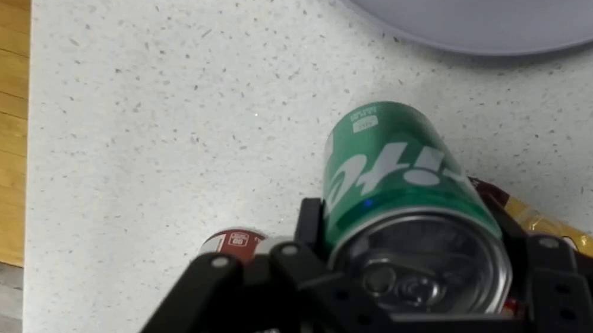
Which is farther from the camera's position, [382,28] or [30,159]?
[30,159]

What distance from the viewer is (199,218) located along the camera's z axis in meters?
0.28

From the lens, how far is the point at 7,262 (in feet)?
4.68

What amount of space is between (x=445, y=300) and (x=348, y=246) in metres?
0.04

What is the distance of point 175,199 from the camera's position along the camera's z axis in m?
0.28

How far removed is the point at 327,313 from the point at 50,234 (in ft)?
0.89

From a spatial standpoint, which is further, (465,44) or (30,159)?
(30,159)

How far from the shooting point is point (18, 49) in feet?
3.69

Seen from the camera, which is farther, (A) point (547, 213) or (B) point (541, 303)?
(A) point (547, 213)

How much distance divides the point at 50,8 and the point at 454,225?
0.23 m

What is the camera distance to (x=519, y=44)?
21.3cm

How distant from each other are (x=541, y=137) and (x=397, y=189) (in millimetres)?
160

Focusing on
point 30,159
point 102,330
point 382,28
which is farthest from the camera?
point 102,330

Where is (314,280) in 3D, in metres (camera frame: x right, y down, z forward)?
(0.004, 0.027, 0.102)

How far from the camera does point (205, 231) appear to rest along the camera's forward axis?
0.29 m

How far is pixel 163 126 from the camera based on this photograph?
0.26 metres

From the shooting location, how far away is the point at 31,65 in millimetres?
248

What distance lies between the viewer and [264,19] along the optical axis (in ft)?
0.75

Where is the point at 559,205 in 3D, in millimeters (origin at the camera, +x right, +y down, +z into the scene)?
(164, 24, 264)

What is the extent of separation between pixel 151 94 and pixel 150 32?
0.03m

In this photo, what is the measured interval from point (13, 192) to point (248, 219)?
130.2cm

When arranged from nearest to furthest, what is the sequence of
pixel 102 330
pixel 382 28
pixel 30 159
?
pixel 382 28, pixel 30 159, pixel 102 330

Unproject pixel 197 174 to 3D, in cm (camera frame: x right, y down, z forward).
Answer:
(-6.1, 0.5, 27.0)
